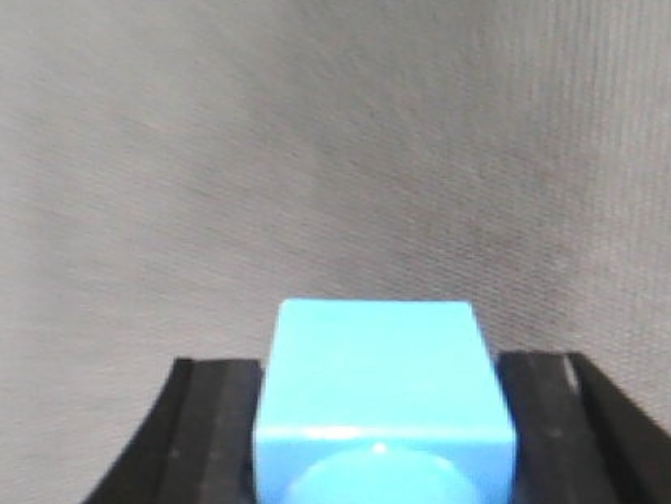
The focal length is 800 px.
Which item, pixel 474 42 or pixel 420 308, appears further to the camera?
pixel 474 42

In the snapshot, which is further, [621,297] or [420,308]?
[621,297]

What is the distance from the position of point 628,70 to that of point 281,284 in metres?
0.099

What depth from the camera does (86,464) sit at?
0.699ft

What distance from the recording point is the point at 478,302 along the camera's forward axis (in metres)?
0.201

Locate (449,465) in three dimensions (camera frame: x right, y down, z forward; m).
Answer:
(0.012, 0.023, 0.088)

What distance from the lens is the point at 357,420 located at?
0.294ft

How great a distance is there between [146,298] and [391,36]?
0.289ft

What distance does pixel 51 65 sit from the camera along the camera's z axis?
19.2 centimetres

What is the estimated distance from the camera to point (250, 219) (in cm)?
19.8

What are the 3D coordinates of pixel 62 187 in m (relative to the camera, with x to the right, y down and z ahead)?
(-0.065, -0.016, 0.197)

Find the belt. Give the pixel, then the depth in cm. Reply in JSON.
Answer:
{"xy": [342, 80], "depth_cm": 19.1}

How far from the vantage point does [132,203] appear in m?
0.198

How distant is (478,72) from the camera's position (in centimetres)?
18.9

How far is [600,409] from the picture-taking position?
0.095 metres

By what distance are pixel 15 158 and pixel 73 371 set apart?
0.180 feet

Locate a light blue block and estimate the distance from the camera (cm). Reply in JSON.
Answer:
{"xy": [380, 427], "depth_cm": 8.9}

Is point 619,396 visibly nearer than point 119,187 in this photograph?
Yes

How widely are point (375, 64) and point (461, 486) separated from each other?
0.407ft
